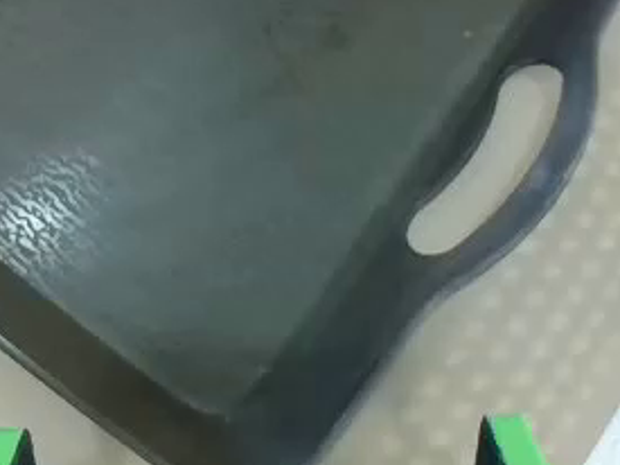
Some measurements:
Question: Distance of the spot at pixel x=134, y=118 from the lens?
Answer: 26 cm

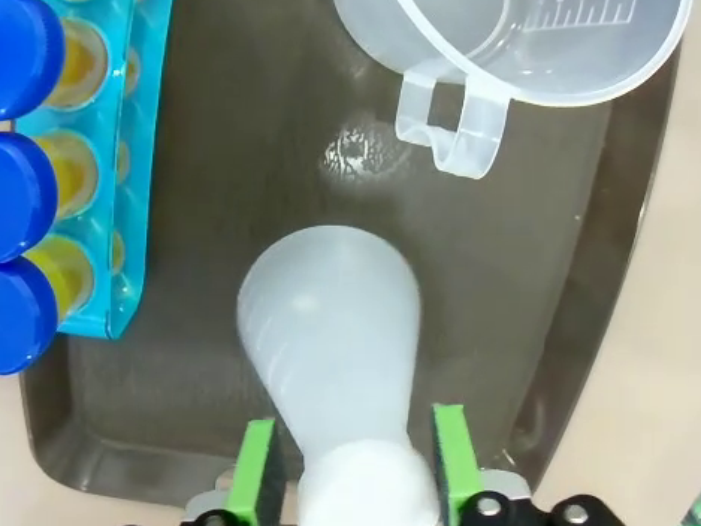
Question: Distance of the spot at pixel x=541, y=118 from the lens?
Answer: 24 cm

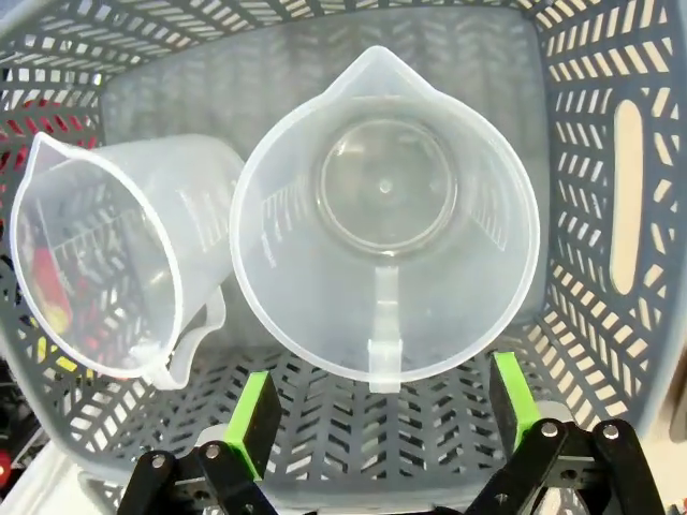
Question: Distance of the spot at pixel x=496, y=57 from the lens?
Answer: 19 cm

